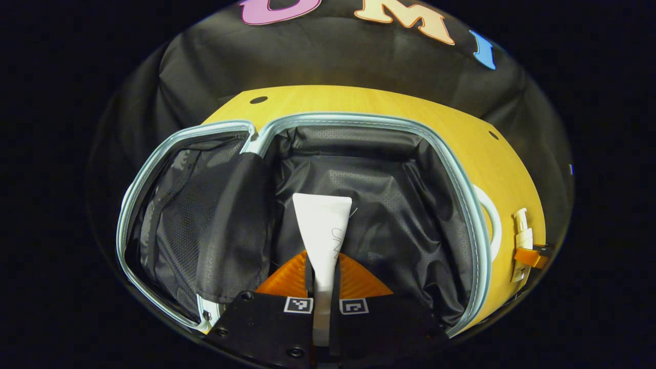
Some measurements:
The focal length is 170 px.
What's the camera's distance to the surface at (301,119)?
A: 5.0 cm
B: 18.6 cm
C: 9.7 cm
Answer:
B: 18.6 cm
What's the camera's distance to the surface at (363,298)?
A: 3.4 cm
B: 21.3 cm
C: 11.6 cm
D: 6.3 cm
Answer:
D: 6.3 cm
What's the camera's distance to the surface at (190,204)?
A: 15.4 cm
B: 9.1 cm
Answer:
A: 15.4 cm
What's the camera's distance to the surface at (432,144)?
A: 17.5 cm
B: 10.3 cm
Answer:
A: 17.5 cm
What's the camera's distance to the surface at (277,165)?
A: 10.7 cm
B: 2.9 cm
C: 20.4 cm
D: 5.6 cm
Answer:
C: 20.4 cm
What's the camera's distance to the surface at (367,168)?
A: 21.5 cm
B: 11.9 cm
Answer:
A: 21.5 cm
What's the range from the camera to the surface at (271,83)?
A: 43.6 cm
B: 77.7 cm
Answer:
A: 43.6 cm
